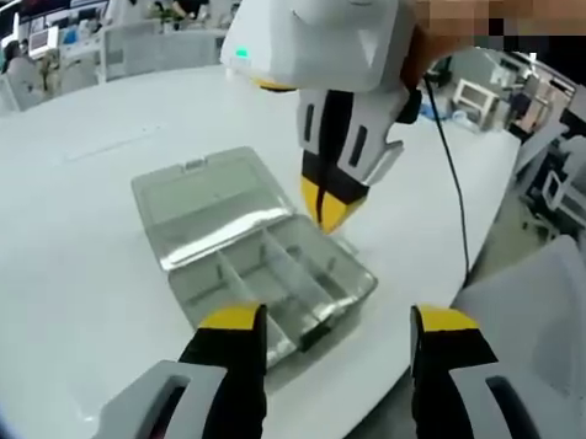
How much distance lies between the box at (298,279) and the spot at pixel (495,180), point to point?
About 664 millimeters.

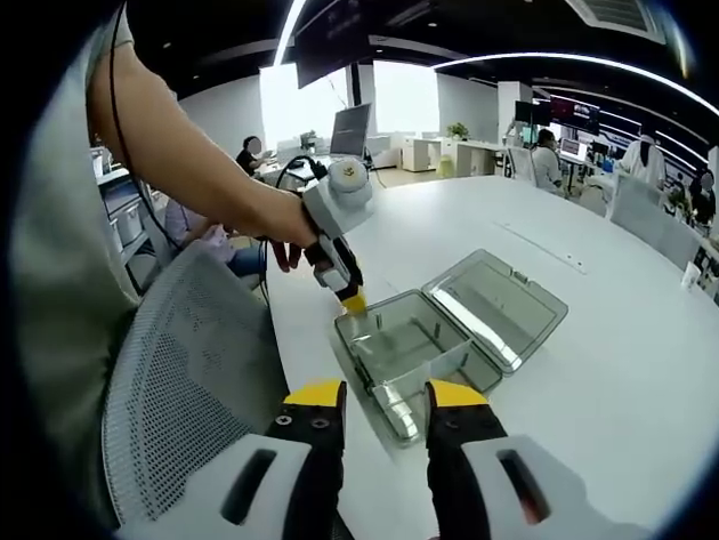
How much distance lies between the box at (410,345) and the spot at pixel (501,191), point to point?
About 867 millimeters.

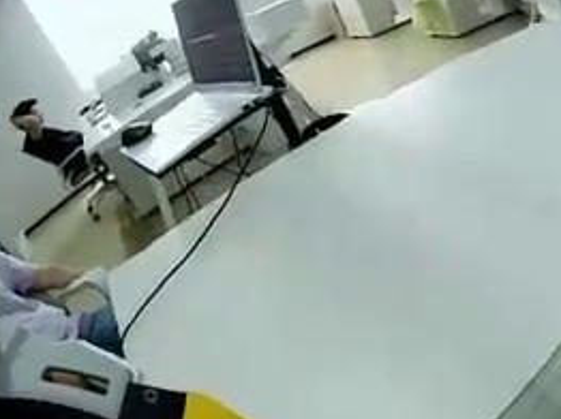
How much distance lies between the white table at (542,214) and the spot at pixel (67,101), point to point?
About 4365 millimeters.

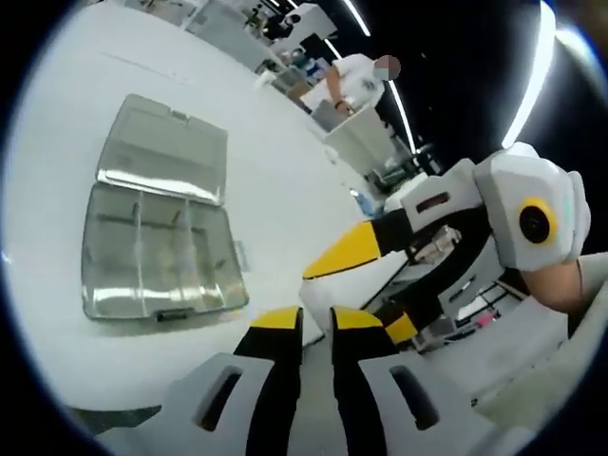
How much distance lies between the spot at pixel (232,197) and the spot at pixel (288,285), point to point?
About 172 millimeters.

